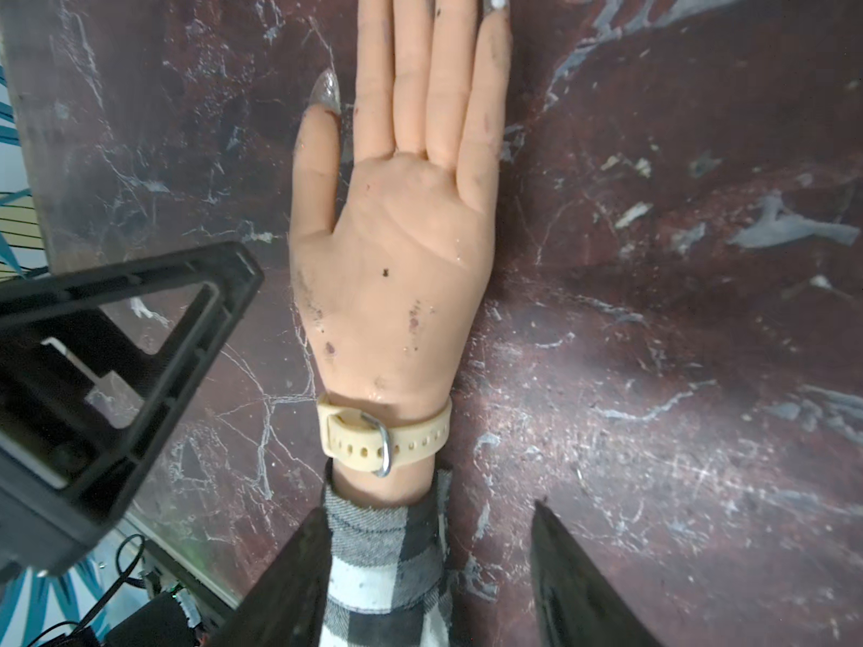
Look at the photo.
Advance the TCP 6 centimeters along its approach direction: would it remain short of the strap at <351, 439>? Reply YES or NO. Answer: NO
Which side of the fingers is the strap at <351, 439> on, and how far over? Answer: From here, 3.0 centimeters to the left.
